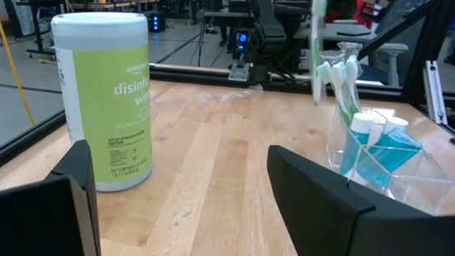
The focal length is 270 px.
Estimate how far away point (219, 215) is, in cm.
33.0
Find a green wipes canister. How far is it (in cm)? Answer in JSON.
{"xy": [100, 40], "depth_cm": 28.4}
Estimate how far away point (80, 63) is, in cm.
29.4
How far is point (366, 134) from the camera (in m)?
0.351
